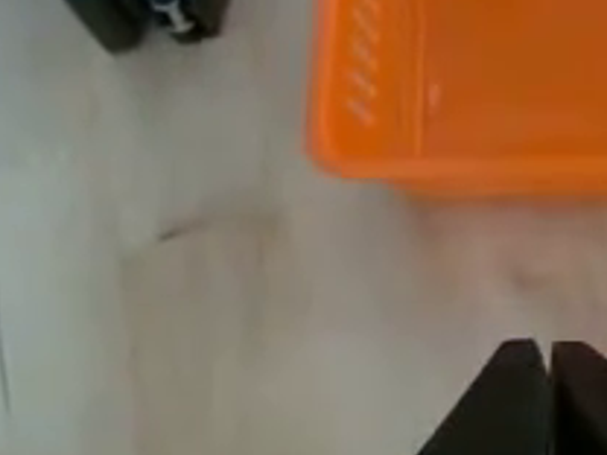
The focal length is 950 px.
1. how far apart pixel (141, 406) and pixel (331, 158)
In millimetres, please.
90
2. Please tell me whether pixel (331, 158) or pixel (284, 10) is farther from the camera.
pixel (284, 10)
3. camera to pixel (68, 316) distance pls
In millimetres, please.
253
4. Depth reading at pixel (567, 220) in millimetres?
230
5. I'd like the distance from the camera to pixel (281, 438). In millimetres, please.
233
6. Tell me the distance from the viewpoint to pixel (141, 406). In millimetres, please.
243
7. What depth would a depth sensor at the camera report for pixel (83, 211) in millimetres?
260
